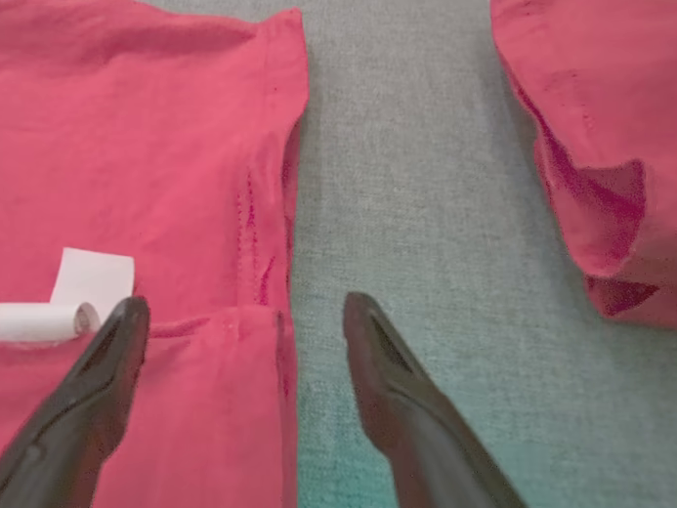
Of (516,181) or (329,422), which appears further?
(516,181)

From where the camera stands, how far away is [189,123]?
0.566 feet

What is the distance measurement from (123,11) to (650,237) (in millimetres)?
191

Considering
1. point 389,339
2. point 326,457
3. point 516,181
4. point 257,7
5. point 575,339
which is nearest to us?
point 389,339

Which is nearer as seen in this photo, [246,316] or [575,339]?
[246,316]

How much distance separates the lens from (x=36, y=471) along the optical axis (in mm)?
58

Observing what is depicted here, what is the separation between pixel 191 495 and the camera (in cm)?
10.3

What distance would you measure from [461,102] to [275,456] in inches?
5.91

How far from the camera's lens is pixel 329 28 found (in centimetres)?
21.9

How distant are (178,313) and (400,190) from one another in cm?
8.5

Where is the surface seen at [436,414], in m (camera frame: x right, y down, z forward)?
(0.015, 0.025, 0.078)

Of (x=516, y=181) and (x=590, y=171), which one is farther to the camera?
(x=516, y=181)

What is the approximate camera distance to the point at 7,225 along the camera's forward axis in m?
0.138

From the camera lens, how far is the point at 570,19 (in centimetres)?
18.8

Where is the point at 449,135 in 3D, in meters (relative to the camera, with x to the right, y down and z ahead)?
(0.039, -0.043, 0.186)

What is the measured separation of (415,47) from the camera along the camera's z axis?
0.711ft

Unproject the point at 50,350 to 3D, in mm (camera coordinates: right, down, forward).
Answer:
(-74, 25, 112)

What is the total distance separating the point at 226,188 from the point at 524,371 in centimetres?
10.0

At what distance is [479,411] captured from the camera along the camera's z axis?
0.133m

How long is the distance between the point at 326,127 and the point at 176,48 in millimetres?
73

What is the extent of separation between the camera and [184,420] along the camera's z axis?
0.111 metres

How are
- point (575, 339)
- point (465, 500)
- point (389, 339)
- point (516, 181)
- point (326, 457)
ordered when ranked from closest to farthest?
point (465, 500) < point (389, 339) < point (326, 457) < point (575, 339) < point (516, 181)

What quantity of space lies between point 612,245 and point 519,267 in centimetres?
2.5
